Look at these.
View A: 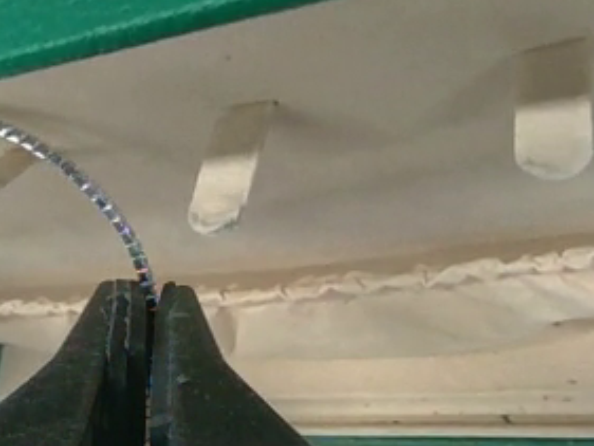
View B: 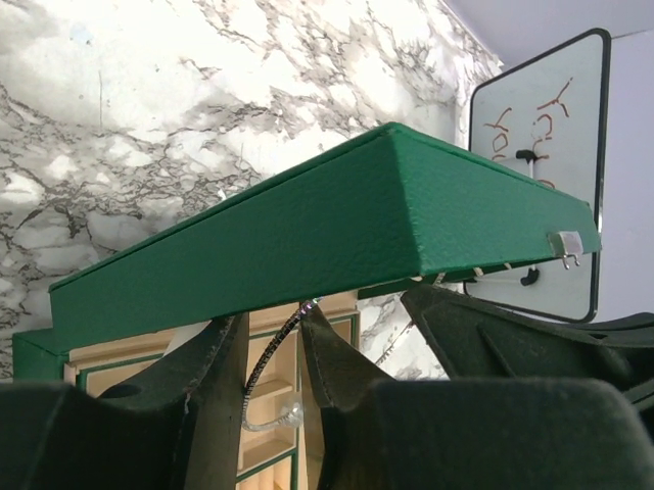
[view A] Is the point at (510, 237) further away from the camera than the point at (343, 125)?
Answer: yes
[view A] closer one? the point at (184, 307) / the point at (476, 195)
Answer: point at (184, 307)
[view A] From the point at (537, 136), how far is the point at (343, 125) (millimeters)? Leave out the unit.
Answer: 36
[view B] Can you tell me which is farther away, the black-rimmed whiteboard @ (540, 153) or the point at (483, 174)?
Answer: black-rimmed whiteboard @ (540, 153)
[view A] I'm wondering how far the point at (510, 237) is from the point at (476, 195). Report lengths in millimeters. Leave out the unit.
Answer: 20
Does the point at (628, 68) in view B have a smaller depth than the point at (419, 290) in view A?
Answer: no
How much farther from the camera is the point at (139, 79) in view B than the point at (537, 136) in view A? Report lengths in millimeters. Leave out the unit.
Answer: 163
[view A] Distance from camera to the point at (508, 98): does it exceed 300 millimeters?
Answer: no
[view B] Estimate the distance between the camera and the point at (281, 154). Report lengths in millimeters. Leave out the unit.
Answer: 368
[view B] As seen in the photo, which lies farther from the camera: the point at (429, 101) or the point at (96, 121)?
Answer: point at (429, 101)
